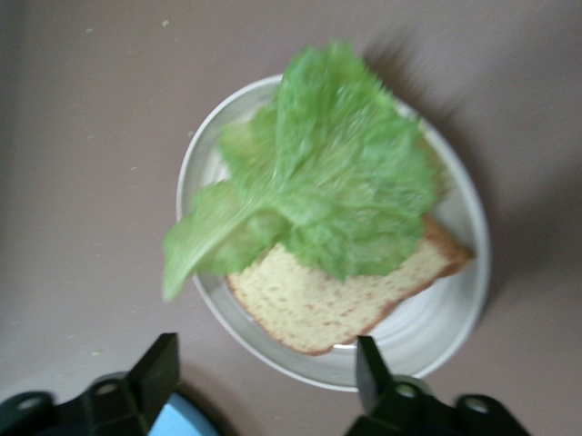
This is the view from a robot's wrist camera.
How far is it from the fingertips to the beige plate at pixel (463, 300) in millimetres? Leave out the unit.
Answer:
104
